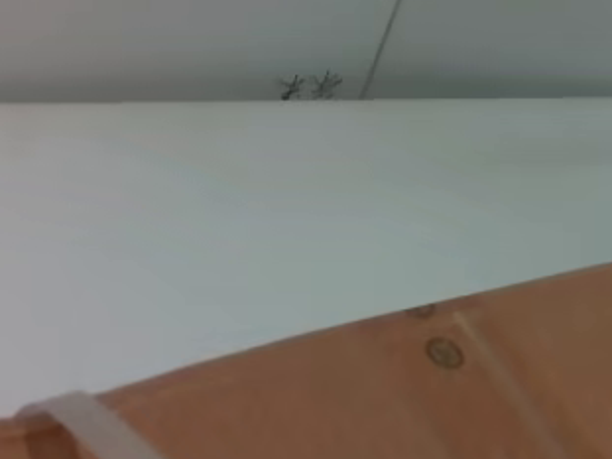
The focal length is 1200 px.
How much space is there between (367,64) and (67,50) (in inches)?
8.07

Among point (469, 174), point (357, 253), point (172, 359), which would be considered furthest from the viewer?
point (469, 174)

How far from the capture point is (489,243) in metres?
0.680

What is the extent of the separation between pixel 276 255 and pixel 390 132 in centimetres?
17.8

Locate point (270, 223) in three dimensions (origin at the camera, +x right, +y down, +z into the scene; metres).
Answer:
(-0.019, -0.003, 0.633)

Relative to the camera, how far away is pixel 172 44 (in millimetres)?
701

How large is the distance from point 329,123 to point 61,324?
27.3 cm

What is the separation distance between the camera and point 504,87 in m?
0.860

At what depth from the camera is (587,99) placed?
2.922 feet

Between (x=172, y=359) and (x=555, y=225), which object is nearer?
(x=172, y=359)

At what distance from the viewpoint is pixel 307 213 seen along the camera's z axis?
2.133ft

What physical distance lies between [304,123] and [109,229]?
18.5cm

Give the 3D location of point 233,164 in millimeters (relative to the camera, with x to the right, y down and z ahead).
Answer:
(-41, -36, 670)

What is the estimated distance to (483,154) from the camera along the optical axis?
2.522ft

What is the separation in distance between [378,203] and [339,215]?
3.4 cm

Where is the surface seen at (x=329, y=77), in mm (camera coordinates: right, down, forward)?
(15, -98, 777)

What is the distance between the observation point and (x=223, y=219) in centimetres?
62.4

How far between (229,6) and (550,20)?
0.252 metres

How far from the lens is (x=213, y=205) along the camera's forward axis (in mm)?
631

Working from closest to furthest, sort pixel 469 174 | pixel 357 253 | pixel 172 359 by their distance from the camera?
pixel 172 359 → pixel 357 253 → pixel 469 174

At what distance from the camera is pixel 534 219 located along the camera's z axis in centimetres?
71.9

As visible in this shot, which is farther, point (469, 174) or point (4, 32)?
point (469, 174)

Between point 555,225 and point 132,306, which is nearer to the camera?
point 132,306
